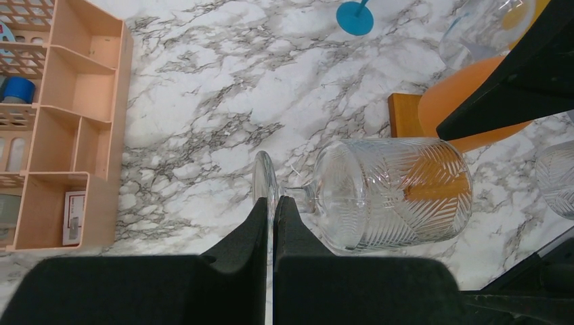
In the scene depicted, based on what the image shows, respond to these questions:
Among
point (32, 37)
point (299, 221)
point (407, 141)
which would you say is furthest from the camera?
point (32, 37)

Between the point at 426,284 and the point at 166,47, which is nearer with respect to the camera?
the point at 426,284

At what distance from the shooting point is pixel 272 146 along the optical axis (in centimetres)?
46.7

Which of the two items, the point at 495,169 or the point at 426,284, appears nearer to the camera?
the point at 426,284

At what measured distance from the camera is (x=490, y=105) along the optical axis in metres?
0.148

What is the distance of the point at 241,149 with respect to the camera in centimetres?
45.8

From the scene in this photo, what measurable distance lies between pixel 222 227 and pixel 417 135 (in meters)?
0.353

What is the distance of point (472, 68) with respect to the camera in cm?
26.9

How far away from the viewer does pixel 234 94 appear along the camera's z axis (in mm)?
477

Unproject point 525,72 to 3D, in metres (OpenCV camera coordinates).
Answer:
(0.104, -0.041, 0.127)

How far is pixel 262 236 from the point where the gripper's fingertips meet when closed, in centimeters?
5.4

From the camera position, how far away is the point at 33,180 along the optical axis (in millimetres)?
325

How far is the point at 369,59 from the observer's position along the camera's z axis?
1.768ft

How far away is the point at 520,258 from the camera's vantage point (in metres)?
0.495

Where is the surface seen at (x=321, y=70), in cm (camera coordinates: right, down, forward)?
(5.7, -16.8, 51.6)

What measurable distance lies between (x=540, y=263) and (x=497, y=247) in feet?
0.265

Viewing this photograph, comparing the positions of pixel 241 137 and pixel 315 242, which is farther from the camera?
pixel 241 137

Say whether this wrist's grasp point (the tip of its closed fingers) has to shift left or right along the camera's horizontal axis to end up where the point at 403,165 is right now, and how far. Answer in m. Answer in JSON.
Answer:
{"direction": "right", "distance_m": 0.067}

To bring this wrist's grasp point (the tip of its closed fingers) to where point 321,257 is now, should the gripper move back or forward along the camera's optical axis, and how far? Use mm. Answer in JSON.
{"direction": "back", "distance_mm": 115}

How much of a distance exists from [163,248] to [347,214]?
33.9 centimetres

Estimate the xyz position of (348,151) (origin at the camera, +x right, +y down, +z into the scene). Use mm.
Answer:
(32, -8, 157)

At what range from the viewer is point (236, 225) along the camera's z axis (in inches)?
16.90

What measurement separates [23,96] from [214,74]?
10.24 inches

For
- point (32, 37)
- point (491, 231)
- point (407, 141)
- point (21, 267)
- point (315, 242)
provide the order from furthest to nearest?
point (491, 231) > point (32, 37) > point (21, 267) > point (407, 141) > point (315, 242)

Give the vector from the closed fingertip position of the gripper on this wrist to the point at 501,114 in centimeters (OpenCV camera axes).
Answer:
(11.9, -4.6, 0.4)

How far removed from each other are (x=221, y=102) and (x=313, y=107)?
0.499ft

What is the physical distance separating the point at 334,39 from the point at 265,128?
0.725ft
